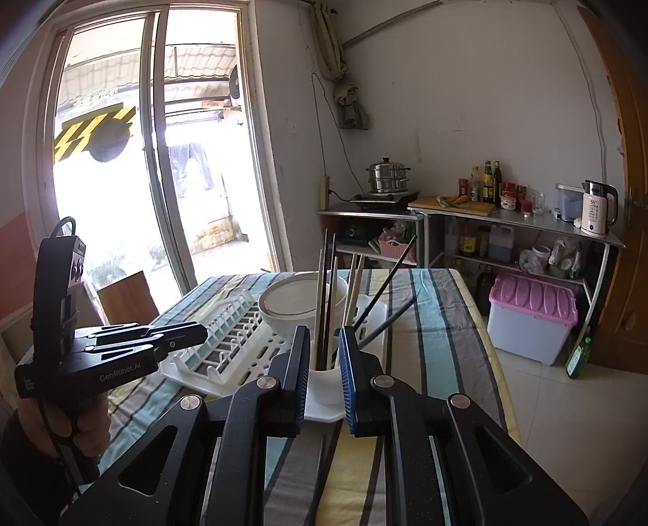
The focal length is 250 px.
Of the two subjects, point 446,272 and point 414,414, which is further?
point 446,272

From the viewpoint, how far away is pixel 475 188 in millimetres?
1259

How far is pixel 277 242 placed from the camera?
162.0cm

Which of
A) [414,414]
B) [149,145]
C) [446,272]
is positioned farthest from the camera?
[149,145]

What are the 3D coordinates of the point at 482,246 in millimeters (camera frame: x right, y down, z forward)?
(974, -154, 1284)

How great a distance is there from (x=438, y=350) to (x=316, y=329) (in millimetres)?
196

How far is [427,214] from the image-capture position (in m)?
1.18

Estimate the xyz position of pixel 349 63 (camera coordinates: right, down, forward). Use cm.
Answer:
(21.5, -162.5, 143.0)

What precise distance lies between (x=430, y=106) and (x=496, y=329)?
1.43 meters

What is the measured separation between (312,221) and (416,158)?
0.85 metres

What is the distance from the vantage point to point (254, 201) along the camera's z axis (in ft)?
5.21

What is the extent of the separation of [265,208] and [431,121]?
4.120ft

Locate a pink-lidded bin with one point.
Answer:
(530, 316)

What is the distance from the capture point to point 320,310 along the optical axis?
317 mm

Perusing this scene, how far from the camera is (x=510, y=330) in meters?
0.99

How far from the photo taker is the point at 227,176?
2960 millimetres

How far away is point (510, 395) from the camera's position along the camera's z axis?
0.23m

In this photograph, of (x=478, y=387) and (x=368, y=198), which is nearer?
(x=478, y=387)
